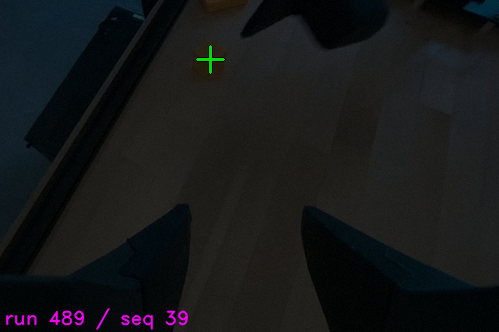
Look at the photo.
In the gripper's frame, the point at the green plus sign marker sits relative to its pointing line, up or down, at 5.3cm up.
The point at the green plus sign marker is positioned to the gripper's left.
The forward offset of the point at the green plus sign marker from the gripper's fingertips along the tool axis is 28.6cm.
